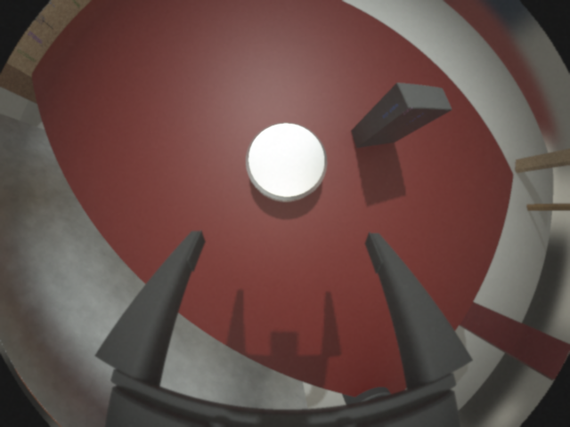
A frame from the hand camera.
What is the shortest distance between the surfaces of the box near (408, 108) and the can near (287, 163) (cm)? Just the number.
5
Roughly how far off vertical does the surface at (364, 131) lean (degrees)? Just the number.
0
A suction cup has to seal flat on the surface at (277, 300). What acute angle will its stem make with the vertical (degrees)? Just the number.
0
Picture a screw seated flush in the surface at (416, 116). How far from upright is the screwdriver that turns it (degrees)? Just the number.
90
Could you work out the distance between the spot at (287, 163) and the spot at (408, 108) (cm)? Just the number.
13
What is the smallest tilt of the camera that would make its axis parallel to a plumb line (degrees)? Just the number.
3
